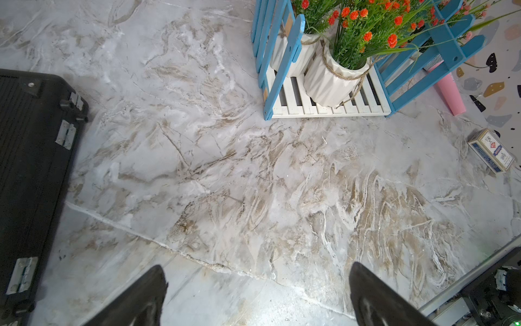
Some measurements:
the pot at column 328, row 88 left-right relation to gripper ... right
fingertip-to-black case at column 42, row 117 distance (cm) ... 30.7
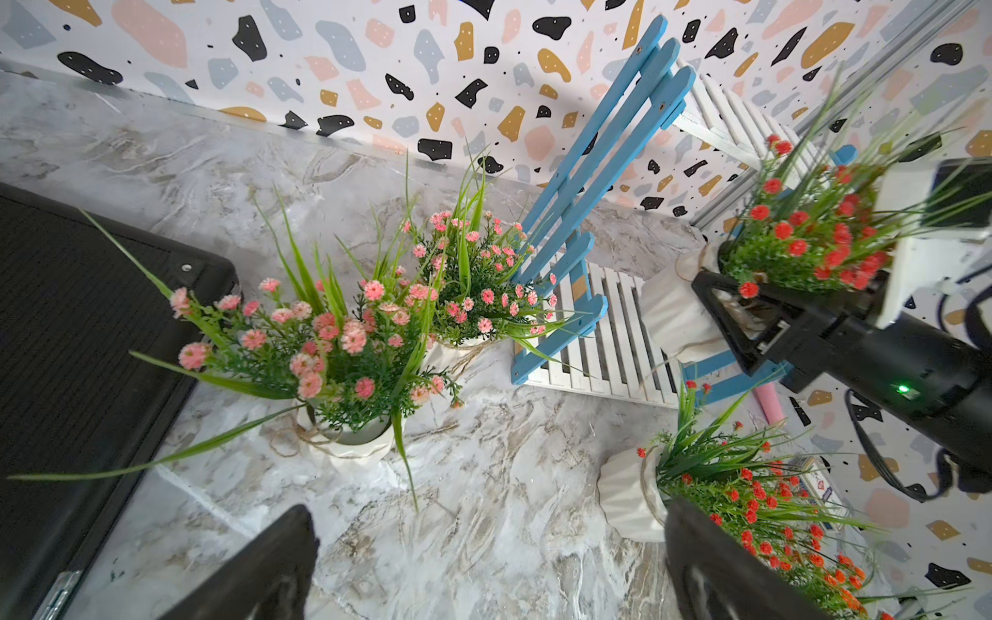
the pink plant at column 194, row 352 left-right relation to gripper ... left
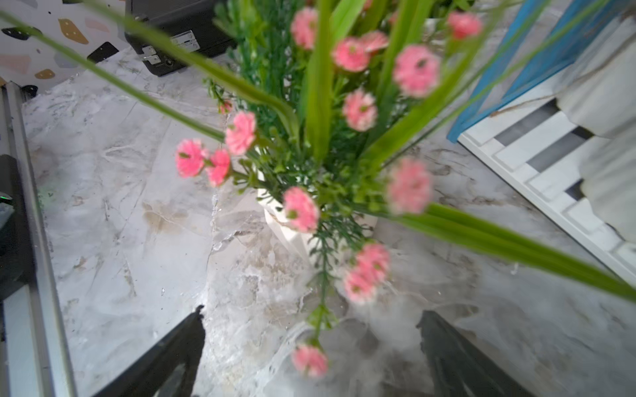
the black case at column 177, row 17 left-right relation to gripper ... left
